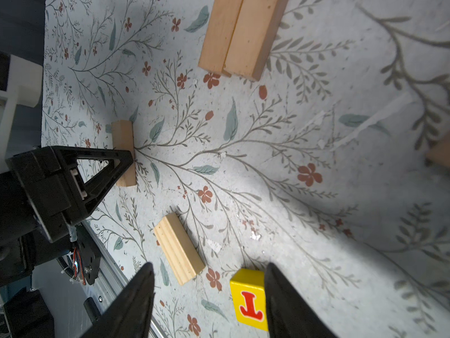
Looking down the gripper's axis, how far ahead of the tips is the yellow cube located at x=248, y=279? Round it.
3 cm along the approach axis.
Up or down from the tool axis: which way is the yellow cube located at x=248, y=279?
Shift down.
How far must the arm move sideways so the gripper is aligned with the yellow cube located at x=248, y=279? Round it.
Something like 3 cm to the right.
